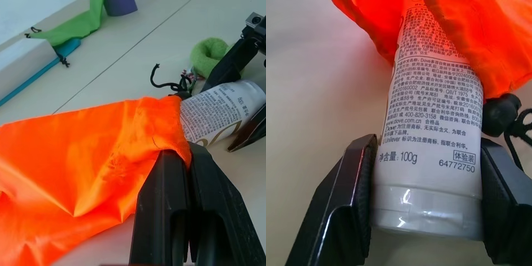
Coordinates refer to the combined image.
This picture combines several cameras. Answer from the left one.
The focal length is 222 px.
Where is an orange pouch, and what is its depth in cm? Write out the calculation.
Location: (78, 166)
Endpoints: (68, 111), (92, 236)
Span in pixels = √((92 - 68)² + (236 - 111)²) = 127 px
Physical span ≈ 9.3 cm
Depth = focal length × physical span / span in pixels = 222 × 9.3 / 127 = 16.3 cm
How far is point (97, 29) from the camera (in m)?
0.425
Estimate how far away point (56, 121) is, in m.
0.170
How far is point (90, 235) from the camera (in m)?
0.151
